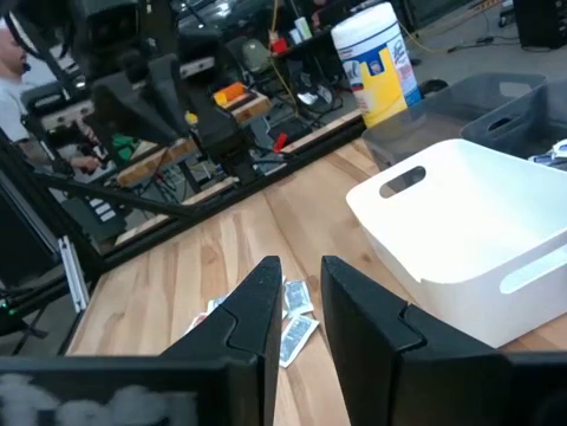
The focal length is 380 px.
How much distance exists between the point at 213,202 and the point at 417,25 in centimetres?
501.4

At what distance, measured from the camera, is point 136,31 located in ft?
1.094

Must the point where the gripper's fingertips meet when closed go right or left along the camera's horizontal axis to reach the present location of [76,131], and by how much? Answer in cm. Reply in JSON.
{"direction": "left", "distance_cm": 19.3}

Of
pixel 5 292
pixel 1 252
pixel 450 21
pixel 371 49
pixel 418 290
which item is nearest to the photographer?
pixel 418 290

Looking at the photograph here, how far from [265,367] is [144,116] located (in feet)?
0.977

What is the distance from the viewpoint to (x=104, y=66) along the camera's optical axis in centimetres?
33.3

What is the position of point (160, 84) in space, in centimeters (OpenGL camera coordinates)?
(-10.8, 11.2, -33.3)

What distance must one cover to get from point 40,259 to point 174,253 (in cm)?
249.3

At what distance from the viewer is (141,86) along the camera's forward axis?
34.7cm

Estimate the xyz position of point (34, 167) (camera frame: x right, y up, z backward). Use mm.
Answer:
(-458, 84, -693)

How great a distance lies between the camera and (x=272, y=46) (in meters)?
3.716

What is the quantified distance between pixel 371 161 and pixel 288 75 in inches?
133.90

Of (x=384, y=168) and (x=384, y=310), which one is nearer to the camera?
(x=384, y=310)

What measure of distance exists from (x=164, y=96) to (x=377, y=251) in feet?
0.845

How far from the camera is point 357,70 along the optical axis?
652 millimetres

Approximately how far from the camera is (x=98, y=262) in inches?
30.43

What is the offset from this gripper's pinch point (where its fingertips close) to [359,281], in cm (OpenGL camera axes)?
(1.0, 0.3, 2.2)

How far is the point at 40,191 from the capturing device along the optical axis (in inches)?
27.47

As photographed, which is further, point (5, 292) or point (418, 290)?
point (5, 292)

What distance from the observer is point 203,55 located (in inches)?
15.11

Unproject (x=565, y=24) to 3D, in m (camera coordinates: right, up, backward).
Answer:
(2.080, 1.391, -2.875)

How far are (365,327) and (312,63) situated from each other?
4031 millimetres

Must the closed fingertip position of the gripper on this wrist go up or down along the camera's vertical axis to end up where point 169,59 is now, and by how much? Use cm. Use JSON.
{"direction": "up", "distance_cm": 15.1}

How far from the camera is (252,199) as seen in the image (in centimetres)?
76.2

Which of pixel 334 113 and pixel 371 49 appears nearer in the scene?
pixel 371 49

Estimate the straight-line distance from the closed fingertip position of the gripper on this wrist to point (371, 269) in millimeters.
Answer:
333

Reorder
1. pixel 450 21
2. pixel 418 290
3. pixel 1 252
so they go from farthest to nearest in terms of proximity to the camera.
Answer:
pixel 450 21 → pixel 1 252 → pixel 418 290
